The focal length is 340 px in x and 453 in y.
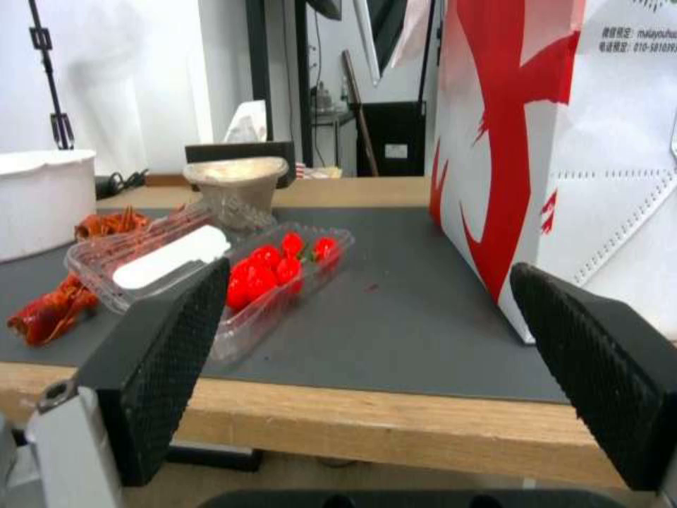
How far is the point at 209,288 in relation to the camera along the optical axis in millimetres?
108

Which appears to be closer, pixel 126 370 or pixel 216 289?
pixel 126 370

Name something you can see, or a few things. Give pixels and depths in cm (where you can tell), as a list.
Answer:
- red-and-white takeout bag (563,141): 21.9 cm
- shallow beige bowl (237,180): 45.3 cm
- open clear plastic box (236,336)

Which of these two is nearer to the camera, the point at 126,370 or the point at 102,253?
the point at 126,370

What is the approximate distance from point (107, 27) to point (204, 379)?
35.51 inches

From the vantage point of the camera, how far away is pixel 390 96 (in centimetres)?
275.0

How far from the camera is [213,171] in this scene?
0.604 meters

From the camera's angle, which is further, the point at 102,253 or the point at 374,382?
the point at 102,253

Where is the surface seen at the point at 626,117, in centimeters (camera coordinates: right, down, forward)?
(18.4, -6.6, 21.8)

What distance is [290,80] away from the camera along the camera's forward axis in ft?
4.211

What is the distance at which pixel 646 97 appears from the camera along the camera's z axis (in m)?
0.216

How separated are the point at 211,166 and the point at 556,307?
1.984 feet

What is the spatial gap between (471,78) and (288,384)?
262 millimetres

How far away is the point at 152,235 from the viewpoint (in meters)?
0.383

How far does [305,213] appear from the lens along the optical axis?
60.0cm

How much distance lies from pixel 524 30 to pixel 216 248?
334 millimetres

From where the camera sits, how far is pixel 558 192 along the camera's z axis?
8.95 inches

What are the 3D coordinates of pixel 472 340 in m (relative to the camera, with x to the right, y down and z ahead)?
(0.104, 0.051, 0.268)
